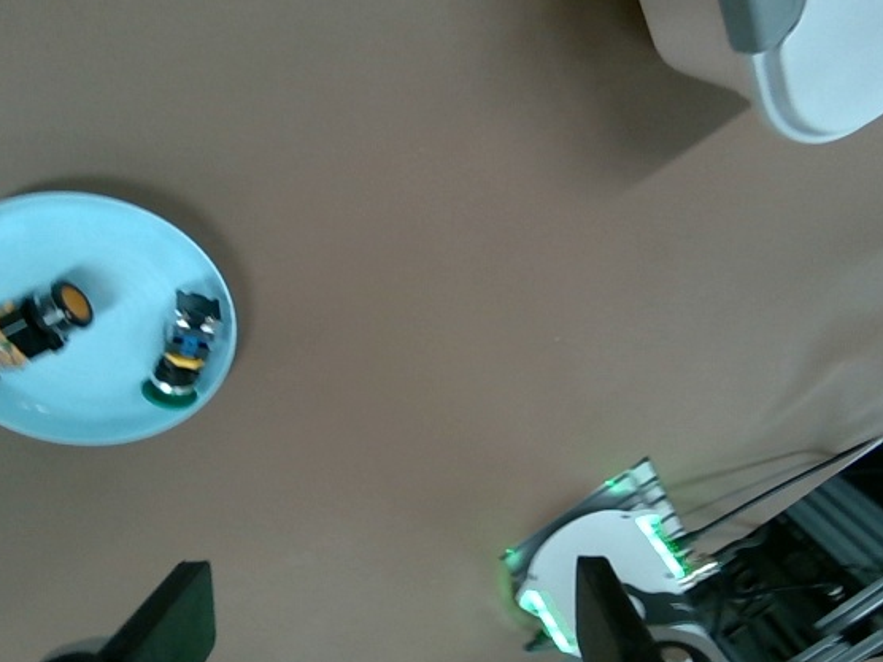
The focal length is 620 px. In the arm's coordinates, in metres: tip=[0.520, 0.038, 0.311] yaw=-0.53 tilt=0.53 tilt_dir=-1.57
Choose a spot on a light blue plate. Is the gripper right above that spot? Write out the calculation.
Light blue plate: at (77, 394)
Where the gripper would land: (289, 206)
Gap right in the picture ≈ -0.169 m
Gap up in the picture ≈ -0.120 m
Picture right, in the arm's axes = (cos(yaw), sin(yaw)) = (cos(-0.53), sin(-0.53)) = (0.863, -0.506)
Picture up, in the arm's axes = (-sin(yaw), cos(yaw)) = (0.506, 0.863)
Move = gap right · picture right + gap up · picture up = -0.169 · (0.863, -0.506) + (-0.120) · (0.506, 0.863) = (-0.207, -0.018) m
Goal = tip + move = (0.520, 0.038) + (-0.207, -0.018) = (0.313, 0.020) m
Length of the move = √((-0.207)² + (-0.018)²) = 0.208 m
Lined up (within 0.02 m)? 0.208 ≥ 0.02, so no
